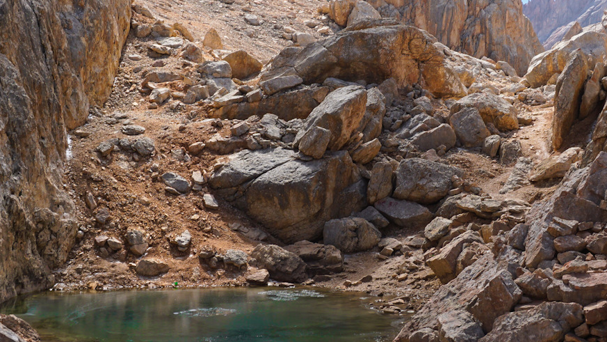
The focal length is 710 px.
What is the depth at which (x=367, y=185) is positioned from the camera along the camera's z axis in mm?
25336

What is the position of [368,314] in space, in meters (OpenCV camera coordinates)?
(1.53, 3.34, 16.73)

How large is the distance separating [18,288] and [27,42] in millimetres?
6722

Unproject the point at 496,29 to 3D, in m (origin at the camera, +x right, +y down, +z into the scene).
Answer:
(18.15, -13.33, 65.99)

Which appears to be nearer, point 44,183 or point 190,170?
point 44,183

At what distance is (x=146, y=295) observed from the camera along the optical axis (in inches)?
756

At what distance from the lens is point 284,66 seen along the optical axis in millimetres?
30400

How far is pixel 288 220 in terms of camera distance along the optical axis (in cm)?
2419

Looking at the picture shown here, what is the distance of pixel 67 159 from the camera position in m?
23.1

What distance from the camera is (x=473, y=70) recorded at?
152 feet

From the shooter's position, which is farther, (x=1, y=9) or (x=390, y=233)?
(x=390, y=233)

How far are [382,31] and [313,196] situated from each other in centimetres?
958

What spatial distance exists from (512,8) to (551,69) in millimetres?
33051

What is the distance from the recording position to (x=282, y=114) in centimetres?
2823

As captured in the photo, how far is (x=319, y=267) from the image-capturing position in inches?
883

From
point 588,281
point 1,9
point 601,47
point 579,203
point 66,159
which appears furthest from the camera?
point 601,47

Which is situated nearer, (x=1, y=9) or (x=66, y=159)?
(x=1, y=9)

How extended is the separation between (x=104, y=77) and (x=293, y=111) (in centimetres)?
789

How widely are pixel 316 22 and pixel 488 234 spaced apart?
34.1m

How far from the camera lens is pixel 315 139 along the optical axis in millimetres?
24847

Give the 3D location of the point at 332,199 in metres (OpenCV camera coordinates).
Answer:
(1.00, 0.97, 24.69)

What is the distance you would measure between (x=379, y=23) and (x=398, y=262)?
13.3 metres

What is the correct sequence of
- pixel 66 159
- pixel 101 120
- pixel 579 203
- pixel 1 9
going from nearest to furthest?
pixel 579 203 → pixel 1 9 → pixel 66 159 → pixel 101 120
